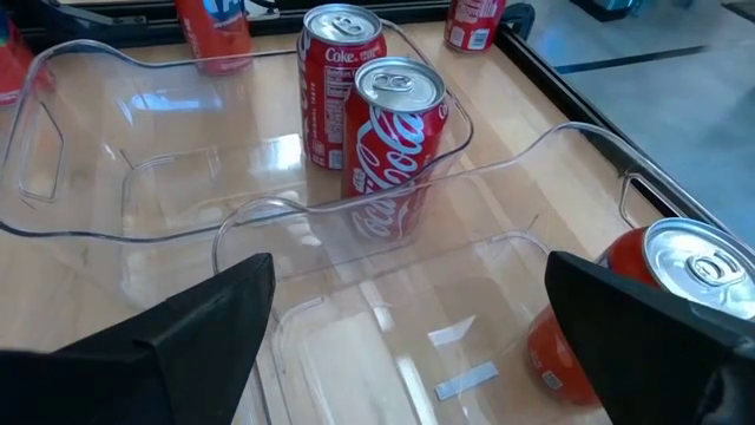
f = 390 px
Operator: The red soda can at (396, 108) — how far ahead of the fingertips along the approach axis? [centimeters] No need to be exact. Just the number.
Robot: 12
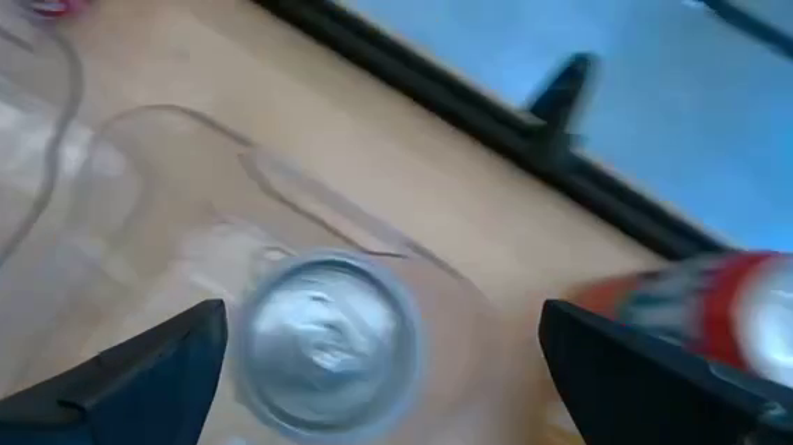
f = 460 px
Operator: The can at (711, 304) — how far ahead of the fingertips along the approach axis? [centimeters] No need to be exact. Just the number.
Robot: 6
